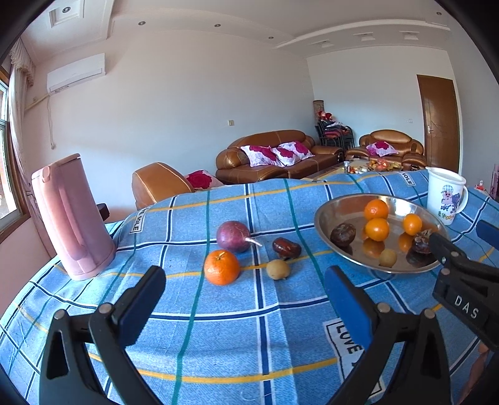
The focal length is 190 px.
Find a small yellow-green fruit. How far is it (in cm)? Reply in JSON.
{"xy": [278, 269], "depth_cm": 22.3}
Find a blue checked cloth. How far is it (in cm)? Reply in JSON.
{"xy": [218, 342], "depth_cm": 15.4}
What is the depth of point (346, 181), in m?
0.36
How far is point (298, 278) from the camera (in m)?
0.22
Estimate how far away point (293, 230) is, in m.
0.33
